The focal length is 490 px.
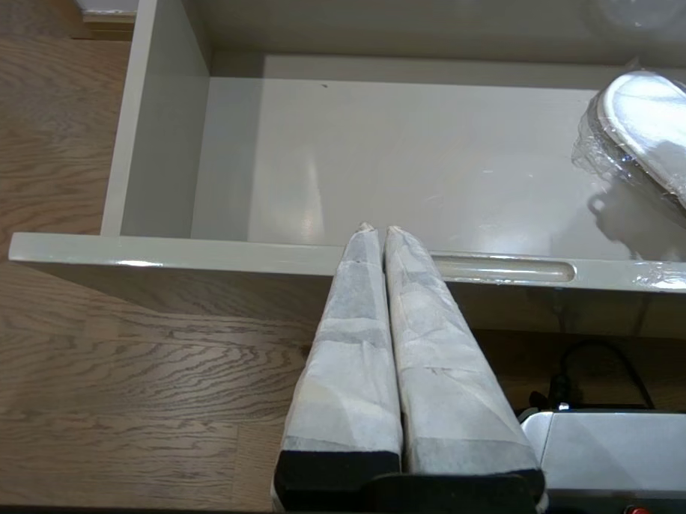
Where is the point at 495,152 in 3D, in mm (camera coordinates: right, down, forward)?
(166, -114, 535)

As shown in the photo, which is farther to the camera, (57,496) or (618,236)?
(57,496)

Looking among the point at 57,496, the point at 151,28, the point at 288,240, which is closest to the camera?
the point at 151,28

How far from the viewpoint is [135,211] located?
378 millimetres

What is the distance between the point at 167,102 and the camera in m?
0.433

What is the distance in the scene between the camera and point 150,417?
32.90 inches

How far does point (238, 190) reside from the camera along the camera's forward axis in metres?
0.525

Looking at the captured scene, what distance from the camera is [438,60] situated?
1.840 feet

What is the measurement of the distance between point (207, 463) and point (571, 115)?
2.461 feet

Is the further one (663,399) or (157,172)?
(663,399)

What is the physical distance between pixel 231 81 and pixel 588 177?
40.9cm

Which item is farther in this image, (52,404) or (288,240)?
(52,404)

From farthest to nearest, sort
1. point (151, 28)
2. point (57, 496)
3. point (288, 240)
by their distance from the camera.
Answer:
1. point (57, 496)
2. point (288, 240)
3. point (151, 28)

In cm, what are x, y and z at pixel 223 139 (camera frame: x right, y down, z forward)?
(-13.2, -12.9, 54.1)

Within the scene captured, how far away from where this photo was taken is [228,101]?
553mm

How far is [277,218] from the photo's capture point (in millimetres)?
516

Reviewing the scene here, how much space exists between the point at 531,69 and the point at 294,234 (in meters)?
0.328

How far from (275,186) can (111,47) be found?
0.760 m

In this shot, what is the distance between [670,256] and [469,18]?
32.0 centimetres

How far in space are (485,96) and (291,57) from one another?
225mm

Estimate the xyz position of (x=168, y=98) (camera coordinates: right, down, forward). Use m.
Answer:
(-0.156, -0.142, 0.437)

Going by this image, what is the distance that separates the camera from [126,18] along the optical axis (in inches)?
39.40

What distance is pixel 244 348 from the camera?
2.823 ft
